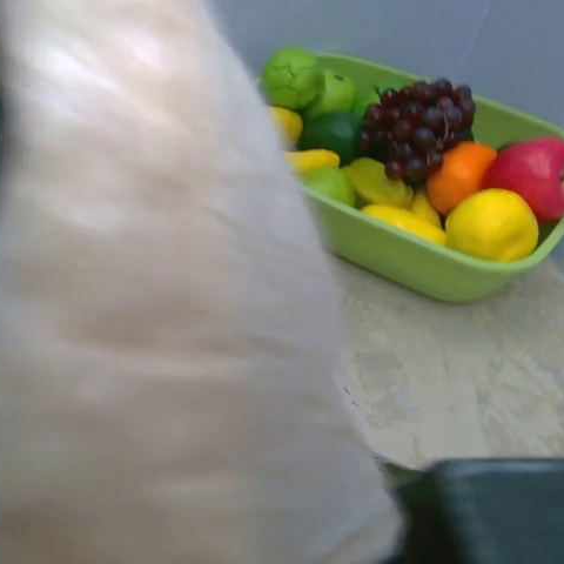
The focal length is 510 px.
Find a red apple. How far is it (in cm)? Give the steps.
Pixel: (537, 169)
Edges: (524, 199), (559, 139)
Span in the image = sqrt((559 - 524)**2 + (199 - 139)**2) = 69 px
True span ~ 6.1 cm
Depth = focal length * true span / span in the image = 510 * 6.1 / 69 = 45.1 cm
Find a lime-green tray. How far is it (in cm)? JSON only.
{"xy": [425, 267], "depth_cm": 45.3}
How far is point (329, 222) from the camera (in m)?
0.484
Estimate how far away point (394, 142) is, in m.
0.521
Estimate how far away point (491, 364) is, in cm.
44.7
